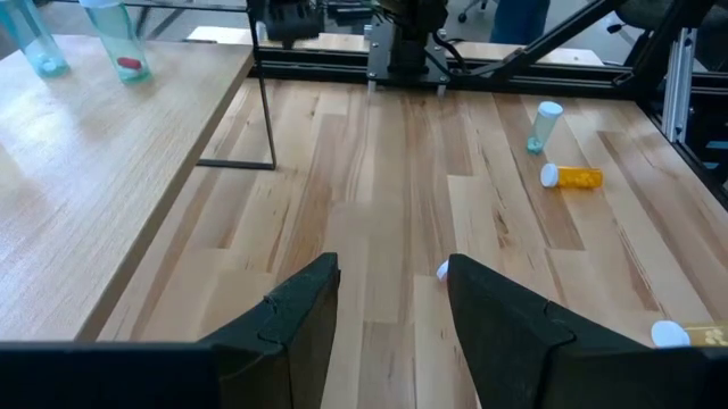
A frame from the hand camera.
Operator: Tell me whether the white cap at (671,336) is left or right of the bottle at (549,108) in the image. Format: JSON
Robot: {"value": "right"}
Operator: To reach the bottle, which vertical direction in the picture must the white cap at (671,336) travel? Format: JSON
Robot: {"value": "up"}
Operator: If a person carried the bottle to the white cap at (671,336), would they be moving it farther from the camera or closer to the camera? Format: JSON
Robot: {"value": "closer"}
